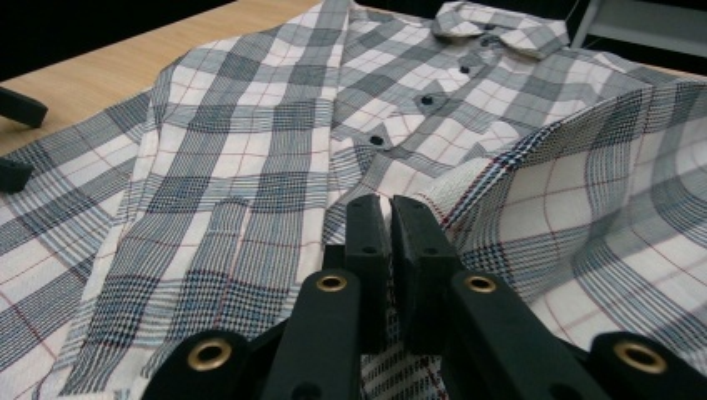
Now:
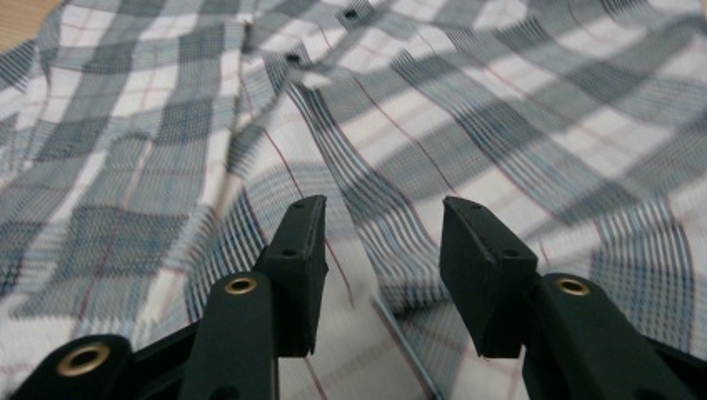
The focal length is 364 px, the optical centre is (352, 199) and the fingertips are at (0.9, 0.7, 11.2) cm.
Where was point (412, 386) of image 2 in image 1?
out of view
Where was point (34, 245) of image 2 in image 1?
[150, 301]
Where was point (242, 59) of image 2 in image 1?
[331, 136]
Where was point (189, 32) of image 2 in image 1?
[280, 100]
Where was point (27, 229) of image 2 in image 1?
[143, 283]
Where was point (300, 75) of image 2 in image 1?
[384, 159]
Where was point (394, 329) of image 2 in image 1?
out of view
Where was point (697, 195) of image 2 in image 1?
out of view
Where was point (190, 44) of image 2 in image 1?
[283, 114]
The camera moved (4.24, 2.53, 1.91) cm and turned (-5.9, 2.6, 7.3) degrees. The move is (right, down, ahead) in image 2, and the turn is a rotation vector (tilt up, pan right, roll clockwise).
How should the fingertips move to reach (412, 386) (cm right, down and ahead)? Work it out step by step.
Same point in image 1: out of view, so can't triangulate
Depth ≈ 13.1 cm
Right of the camera = (x - centre x) × depth / focal length = (412 - 352) × 13.1 / 364 = 2.2 cm
Down from the camera = (y - centre y) × depth / focal length = (386 - 199) × 13.1 / 364 = 6.7 cm
Offset = (right, down, depth) - fingertips = (2.2, 6.7, 13.1) - (0.9, 0.7, 11.2) = (1.3, 6.0, 1.9) cm
Would closing now pinch that exact spot? no
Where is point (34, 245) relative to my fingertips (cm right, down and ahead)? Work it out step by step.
Same point in image 1: (150, 301)
Lens distortion: small
With the camera's turn undone = (150, 301) rotated by (5.9, -2.6, -7.3) degrees = (146, 289)
Shift in x = 146 - 34 = 112 px
Pixels from centre = 146 - 352 = -206 px
Depth = (focal length × move right - pixels from centre × move ahead) / shift = (364 × 4.24 - (-206) × 1.91) / 112 = (1543.36 - (-393.46)) / 112 = 1936.82 / 112 = 17.3 cm
Right of the camera ≈ -15.3 cm
Down from the camera ≈ 2.2 cm
Offset = (right, down, depth) - fingertips = (-15.3, 2.2, 17.3) - (0.9, 0.7, 11.2) = (-16.2, 1.5, 6.1) cm
Would closing now pinch that exact spot? no
